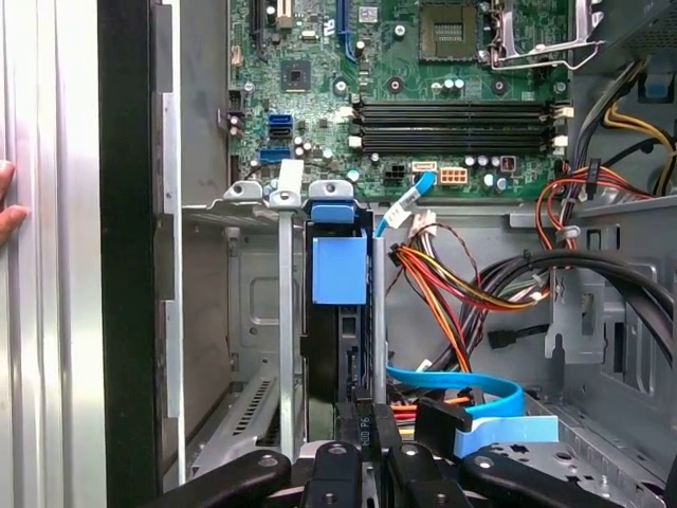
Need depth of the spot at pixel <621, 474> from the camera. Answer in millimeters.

199 mm

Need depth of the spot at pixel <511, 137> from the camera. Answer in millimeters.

296 mm

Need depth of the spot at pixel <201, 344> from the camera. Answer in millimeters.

247 mm

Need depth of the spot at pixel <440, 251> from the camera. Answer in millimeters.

314 mm

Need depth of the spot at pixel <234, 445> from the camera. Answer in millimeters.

200 mm

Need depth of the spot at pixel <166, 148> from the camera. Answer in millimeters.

154 mm

